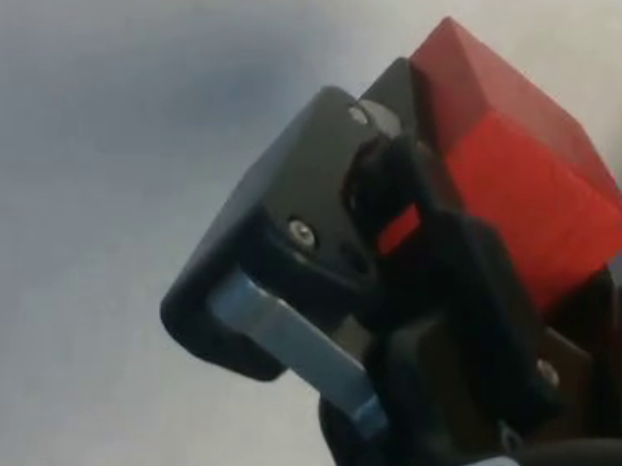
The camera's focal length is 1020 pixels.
Can you tell how far the surface at (245,399) is from the camera? Report lengths in millimeters. Just the number.

422

Let me know the depth of the surface at (44,20). Report lengths in millimeters. Just the number.

313

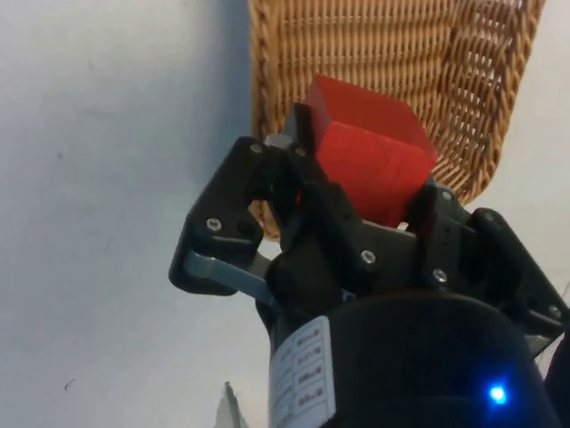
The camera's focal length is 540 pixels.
Can you tell how far the surface at (143,187) is from the camera? Report lengths in millimeters. Just the number.

414

Let me know the depth of the surface at (70,119). Report lengths in millimeters. Just the number.

369

